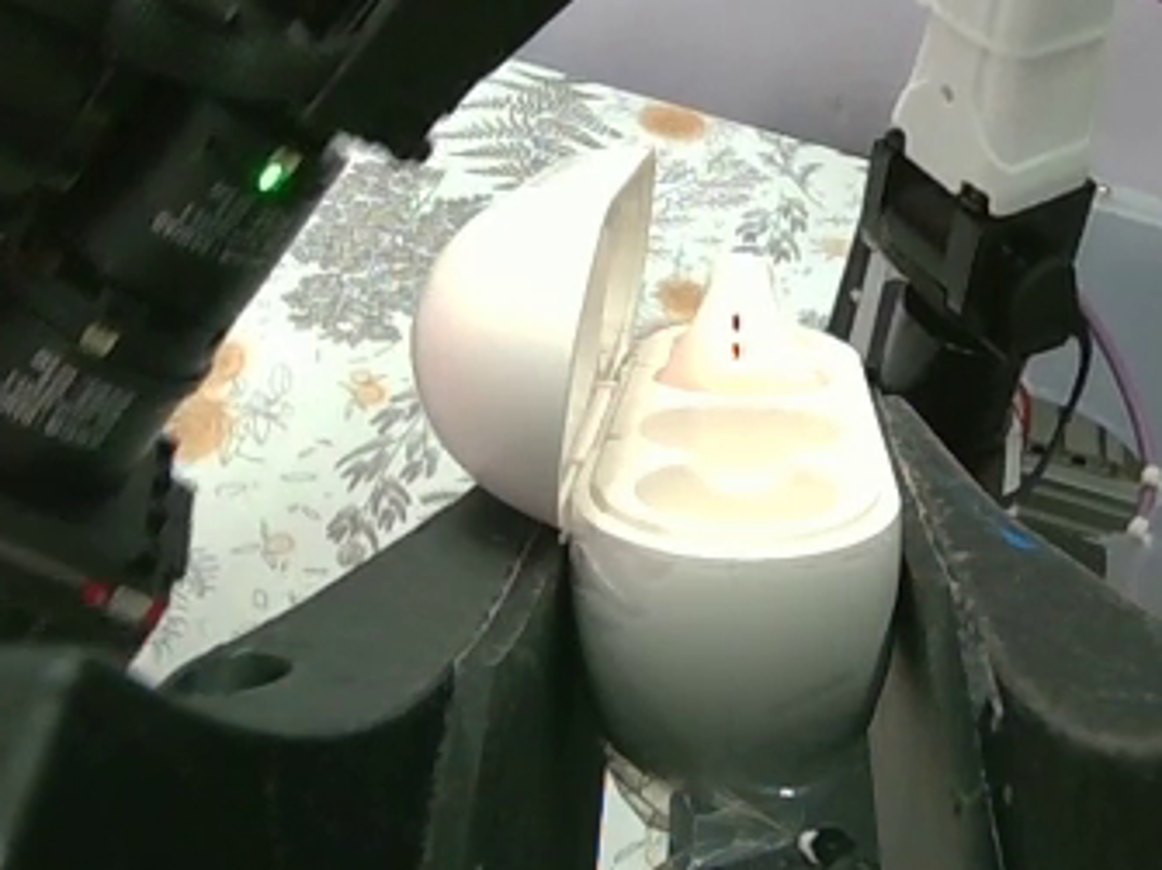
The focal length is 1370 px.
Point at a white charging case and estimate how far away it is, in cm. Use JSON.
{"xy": [716, 486], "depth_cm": 10.1}
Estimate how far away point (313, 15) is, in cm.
29.7
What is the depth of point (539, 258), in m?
0.104
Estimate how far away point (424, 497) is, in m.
0.525
